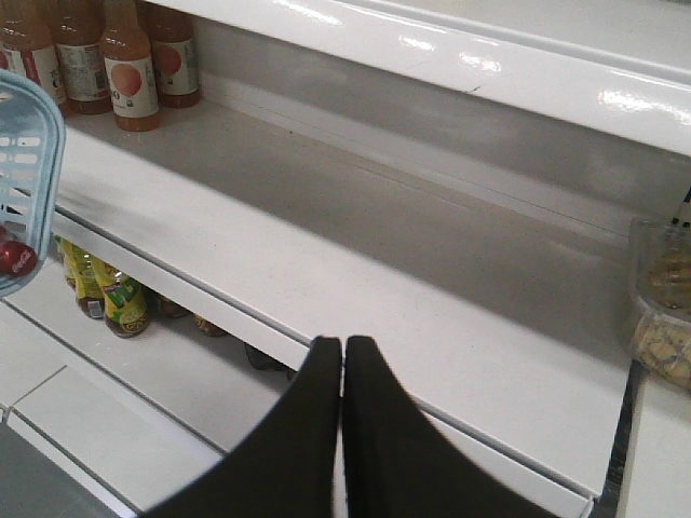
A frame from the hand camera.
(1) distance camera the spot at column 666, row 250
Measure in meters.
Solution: approximately 0.503m
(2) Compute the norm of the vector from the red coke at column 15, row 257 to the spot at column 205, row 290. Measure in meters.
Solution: approximately 0.171m
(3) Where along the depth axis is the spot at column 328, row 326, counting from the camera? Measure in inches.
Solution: approximately 20.0in
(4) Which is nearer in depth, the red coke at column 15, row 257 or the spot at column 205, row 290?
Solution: the red coke at column 15, row 257
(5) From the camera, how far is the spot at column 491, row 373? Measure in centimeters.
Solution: approximately 47.5cm
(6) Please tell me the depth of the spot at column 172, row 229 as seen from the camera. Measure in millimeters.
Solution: approximately 614mm
